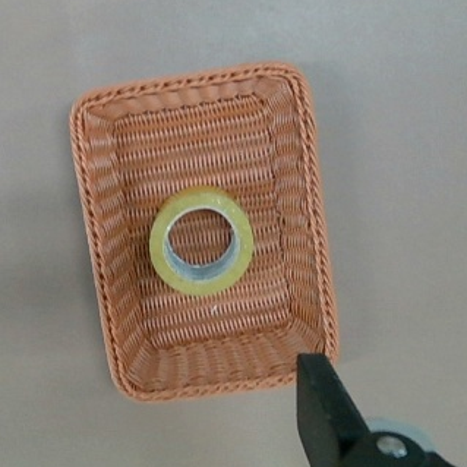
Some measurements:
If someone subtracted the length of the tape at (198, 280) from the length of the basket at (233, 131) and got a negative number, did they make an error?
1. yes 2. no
1
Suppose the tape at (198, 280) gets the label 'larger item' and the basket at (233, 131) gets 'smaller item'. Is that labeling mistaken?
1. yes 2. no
1
